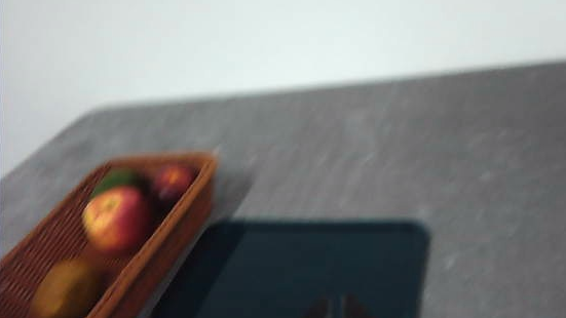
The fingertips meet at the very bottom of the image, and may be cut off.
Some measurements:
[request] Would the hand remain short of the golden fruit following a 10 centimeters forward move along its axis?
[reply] Yes.
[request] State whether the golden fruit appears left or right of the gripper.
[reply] Pretty sure it's left.
